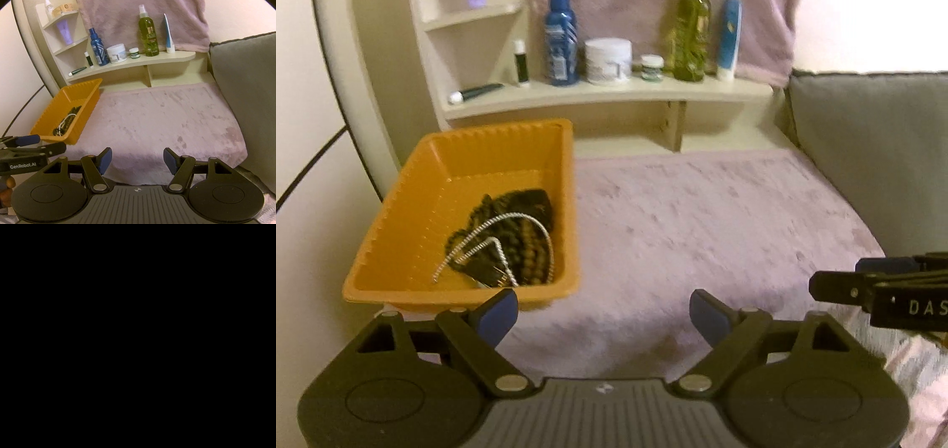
The green olive spray bottle near (149, 34) and the grey cushion near (244, 96) are 12.7 inches apart.
The blue spray bottle near (97, 48) sits 15.7 inches from the camera.
Out of the grey cushion near (244, 96) and the white-and-blue tube near (169, 37), the one further from the camera is the white-and-blue tube.
A straight line from the white jar near (117, 53) to the blue spray bottle near (97, 48) would be 3.1 inches long.
Going straight from the small jar near (134, 53) to the white-and-blue tube near (169, 37) covers 5.1 inches.
The estimated depth of the white jar near (117, 53) from the camera is 15.6 inches.
From the lens, the pink plush mat near (164, 117) is about 12.8 inches away.
